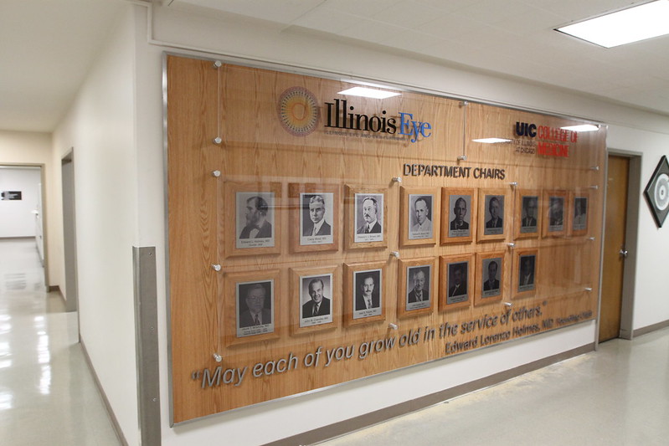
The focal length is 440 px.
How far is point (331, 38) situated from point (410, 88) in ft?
2.50

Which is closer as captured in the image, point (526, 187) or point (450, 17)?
point (450, 17)

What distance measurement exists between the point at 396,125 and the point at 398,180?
42 cm

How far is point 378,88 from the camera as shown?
3244mm

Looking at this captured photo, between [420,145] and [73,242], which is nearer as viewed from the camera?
[420,145]

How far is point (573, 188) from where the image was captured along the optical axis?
4633mm

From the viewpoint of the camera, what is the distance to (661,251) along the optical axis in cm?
595

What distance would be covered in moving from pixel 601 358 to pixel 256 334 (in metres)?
4.14

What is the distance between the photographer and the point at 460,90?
3721 millimetres

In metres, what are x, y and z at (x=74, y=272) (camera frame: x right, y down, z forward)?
(-3.91, 0.74, 6.58)

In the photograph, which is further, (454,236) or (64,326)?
(64,326)

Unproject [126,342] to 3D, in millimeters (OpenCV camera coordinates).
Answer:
(-1310, 756, 2764)

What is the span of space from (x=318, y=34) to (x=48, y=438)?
136 inches

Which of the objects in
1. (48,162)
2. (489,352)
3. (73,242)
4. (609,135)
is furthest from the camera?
(48,162)

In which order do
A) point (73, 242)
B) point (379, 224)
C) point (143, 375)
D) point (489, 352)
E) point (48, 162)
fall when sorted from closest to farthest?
point (143, 375)
point (379, 224)
point (489, 352)
point (73, 242)
point (48, 162)

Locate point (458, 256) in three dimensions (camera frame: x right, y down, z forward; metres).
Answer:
(1.06, 0.29, 3.75)

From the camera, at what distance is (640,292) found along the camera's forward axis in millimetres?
5652

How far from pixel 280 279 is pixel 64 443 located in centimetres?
201

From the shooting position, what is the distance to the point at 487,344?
13.1 ft

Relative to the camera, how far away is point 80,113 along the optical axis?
434 cm

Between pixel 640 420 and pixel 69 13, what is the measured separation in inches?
200

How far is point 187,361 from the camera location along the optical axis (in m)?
2.58

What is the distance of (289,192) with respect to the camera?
2861 millimetres
